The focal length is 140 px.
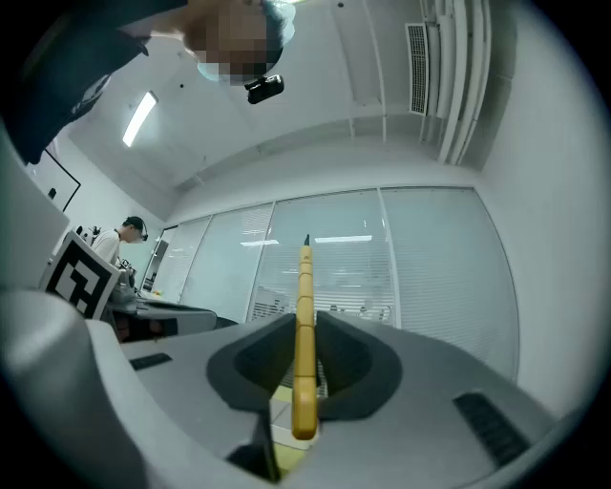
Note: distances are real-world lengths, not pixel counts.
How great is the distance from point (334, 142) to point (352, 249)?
5.308ft

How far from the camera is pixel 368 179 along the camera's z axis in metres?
1.264

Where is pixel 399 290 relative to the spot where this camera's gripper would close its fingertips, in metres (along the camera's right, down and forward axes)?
(0.581, 0.244, 0.669)

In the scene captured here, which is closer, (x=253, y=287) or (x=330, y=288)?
(x=330, y=288)

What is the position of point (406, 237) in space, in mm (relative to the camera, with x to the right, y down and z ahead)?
(711, -38, 907)

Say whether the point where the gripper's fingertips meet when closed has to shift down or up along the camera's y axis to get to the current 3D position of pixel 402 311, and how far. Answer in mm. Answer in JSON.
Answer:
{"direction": "down", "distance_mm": 358}

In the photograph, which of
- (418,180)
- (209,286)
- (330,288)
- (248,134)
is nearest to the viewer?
(330,288)

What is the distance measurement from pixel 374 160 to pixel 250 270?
5.505 ft

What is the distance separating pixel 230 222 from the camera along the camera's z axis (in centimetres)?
162.6

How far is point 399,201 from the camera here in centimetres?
105.4

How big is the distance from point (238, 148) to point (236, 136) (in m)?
0.206

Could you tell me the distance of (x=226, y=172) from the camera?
2390 millimetres

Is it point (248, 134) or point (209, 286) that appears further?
point (248, 134)

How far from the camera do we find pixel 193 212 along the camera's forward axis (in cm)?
215.2

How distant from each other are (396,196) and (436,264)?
2.087ft

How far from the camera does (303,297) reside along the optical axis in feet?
0.381

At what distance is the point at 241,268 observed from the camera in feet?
4.068

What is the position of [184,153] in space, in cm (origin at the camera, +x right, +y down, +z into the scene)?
(-223.2, -164.2, 191.5)

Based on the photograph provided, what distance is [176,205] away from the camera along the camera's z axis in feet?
9.021

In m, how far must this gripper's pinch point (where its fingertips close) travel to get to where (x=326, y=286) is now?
0.896

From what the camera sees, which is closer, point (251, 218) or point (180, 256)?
point (251, 218)

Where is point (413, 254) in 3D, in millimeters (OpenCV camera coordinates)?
(724, 80, 840)

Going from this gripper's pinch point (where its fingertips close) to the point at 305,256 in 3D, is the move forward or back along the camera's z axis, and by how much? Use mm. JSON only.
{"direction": "forward", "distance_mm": 36}

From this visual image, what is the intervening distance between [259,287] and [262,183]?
4.385 feet

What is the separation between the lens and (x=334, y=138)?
1.794 meters

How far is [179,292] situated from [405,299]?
7.427ft

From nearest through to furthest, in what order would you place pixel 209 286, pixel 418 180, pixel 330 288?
pixel 330 288 → pixel 418 180 → pixel 209 286
